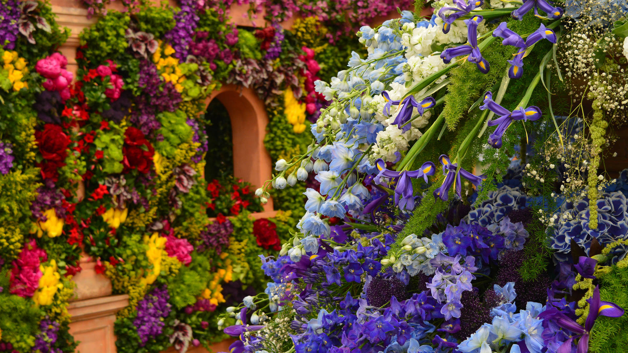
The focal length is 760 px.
Input: how far the purple iris @ column 405, row 181 from the dark purple flower @ column 521, row 44
Answer in a sentence.
Output: The distance of the purple iris @ column 405, row 181 from the dark purple flower @ column 521, row 44 is about 10.6 inches.
Input: How far do you reckon the surface at column 624, row 251 is from the surface at column 314, row 219? Answer in a sentence.
Output: The surface at column 624, row 251 and the surface at column 314, row 219 are 19.0 inches apart.
Input: Measure the straight-line distance from the surface at column 345, row 192 to the surface at column 426, row 3. Answer in a sentence.
Output: Going straight from the surface at column 345, row 192 to the surface at column 426, row 3 covers 13.8 inches.
Input: How far away does the purple iris @ column 405, row 181 sit from the point where this was shot? Answer in a sentence.
Output: Seen from the camera, the purple iris @ column 405, row 181 lies at a depth of 46.0 inches.
Input: What depth would a depth sensor at the camera report for the dark purple flower @ column 521, row 44? Answer in a sentence.
Output: The dark purple flower @ column 521, row 44 appears at a camera distance of 44.8 inches.
